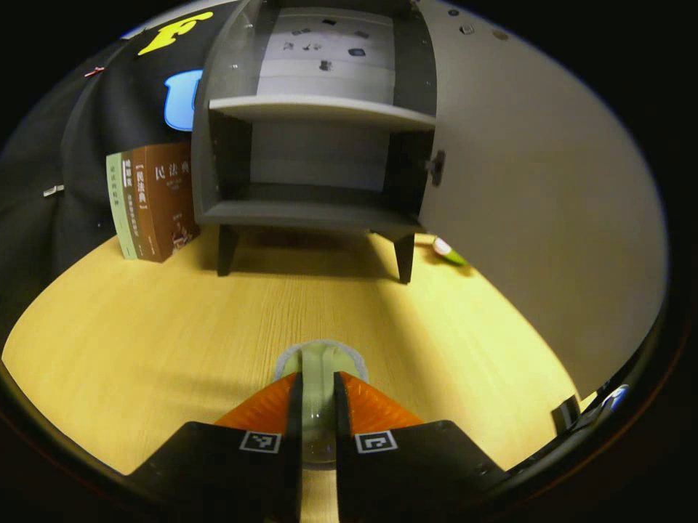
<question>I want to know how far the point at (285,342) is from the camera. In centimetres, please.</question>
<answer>I'd estimate 25 cm.</answer>
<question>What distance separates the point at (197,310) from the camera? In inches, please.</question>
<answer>11 in, roughly.</answer>
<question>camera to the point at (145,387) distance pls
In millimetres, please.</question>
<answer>About 141 mm.</answer>
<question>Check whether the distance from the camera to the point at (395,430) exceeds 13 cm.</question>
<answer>No</answer>
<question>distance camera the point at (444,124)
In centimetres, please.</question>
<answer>It's 25 cm away.</answer>
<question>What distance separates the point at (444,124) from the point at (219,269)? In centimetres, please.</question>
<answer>Close to 43 cm.</answer>
